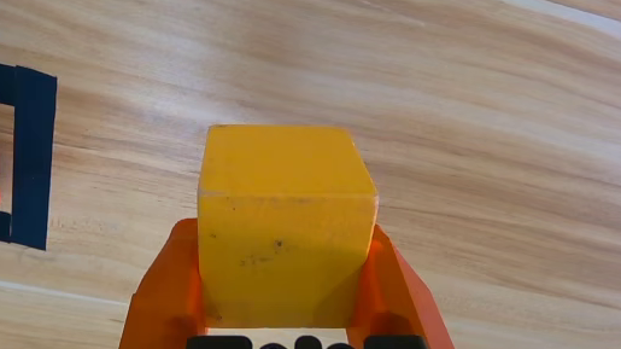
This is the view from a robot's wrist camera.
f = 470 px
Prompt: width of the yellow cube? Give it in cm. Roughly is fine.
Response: 4 cm

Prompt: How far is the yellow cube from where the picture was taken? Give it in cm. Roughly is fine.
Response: 11 cm

